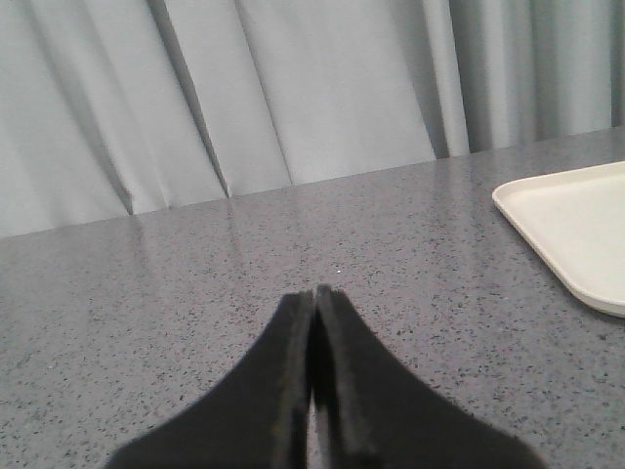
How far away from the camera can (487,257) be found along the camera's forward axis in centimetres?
34.6

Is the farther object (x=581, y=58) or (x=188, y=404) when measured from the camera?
(x=581, y=58)

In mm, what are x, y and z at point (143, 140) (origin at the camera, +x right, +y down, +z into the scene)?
(-222, -95, 628)

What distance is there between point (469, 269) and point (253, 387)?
0.947 ft

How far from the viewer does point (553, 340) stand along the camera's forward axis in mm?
249

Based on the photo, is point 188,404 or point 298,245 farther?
point 298,245

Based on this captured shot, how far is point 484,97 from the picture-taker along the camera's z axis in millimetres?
621

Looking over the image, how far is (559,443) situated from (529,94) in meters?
0.536

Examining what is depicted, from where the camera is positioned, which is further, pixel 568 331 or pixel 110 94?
pixel 110 94

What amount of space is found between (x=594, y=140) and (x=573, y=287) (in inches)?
14.17

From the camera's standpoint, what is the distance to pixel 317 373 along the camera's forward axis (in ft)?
0.332

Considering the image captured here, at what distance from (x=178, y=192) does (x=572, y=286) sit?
0.509 meters

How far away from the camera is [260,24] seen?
0.591m

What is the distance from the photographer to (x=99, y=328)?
0.368 m

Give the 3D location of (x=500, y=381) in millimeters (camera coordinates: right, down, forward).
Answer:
(89, 80, 230)

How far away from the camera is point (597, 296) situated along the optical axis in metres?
0.257

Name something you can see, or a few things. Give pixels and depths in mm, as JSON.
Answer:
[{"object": "plate", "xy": [576, 230], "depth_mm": 354}]

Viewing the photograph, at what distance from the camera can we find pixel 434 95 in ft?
2.011
